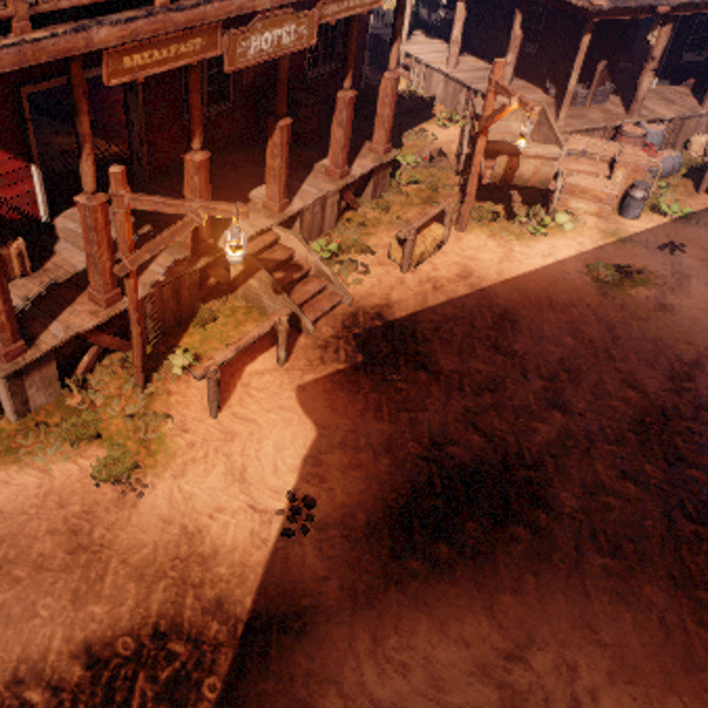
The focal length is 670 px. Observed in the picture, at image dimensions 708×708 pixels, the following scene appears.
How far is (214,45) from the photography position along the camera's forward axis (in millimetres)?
8416

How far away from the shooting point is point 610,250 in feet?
46.9

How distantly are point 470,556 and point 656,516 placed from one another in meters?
2.55

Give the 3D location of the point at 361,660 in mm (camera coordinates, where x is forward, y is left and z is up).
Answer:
(6873, -22, -3092)

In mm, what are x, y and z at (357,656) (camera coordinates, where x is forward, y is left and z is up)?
(6910, 20, -3069)

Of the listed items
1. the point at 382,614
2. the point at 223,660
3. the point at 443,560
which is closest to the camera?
the point at 223,660

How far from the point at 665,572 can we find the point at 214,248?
25.2ft

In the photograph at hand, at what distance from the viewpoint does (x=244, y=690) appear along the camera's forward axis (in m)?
6.46

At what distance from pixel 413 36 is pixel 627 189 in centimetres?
1086

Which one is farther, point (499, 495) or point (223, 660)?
point (499, 495)

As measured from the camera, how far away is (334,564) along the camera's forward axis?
25.2 feet

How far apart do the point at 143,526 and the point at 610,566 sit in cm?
544

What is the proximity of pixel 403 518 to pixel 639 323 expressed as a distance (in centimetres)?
636

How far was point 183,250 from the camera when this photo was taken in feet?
35.3

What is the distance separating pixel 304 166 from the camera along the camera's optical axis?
45.3 feet

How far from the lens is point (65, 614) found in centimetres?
673

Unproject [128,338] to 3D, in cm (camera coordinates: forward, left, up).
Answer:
(1019, 360, 25)

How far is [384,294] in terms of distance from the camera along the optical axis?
12171 millimetres

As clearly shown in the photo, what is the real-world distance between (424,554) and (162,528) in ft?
10.1

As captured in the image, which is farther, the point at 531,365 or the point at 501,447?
the point at 531,365

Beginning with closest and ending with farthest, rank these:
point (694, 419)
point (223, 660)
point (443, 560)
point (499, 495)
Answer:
point (223, 660), point (443, 560), point (499, 495), point (694, 419)

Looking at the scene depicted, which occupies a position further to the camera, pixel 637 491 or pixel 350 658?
pixel 637 491

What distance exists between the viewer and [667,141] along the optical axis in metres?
18.7
